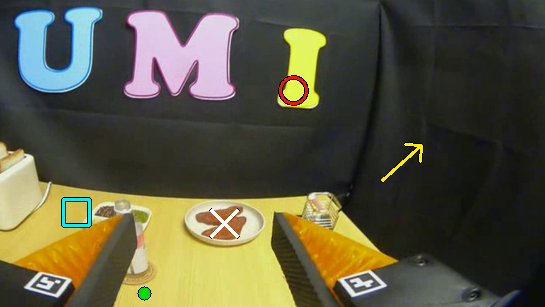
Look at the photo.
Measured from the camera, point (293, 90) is 35.5 in away.
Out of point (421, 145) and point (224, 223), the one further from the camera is point (421, 145).
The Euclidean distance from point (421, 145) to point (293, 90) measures 19.9 in.
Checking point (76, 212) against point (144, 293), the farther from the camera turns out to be point (76, 212).
